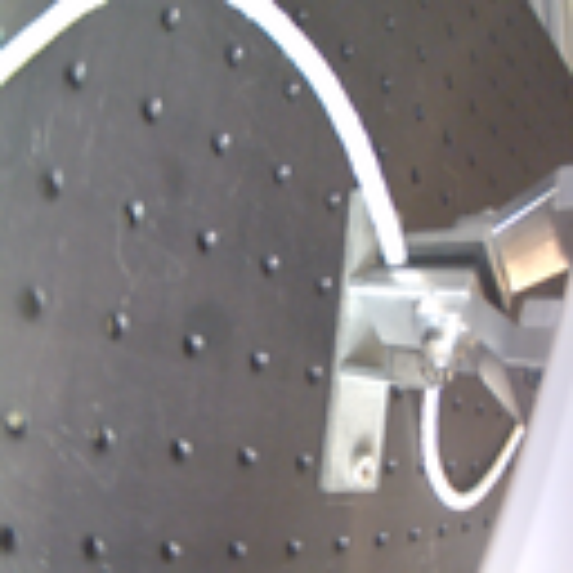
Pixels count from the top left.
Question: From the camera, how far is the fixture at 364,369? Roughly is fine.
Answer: Roughly 0.17 metres

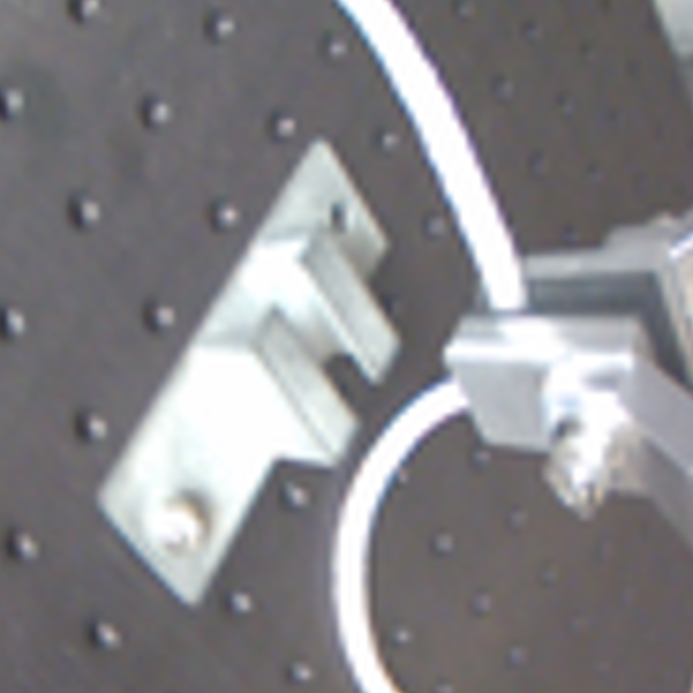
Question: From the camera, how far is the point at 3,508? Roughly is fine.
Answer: Roughly 0.15 metres

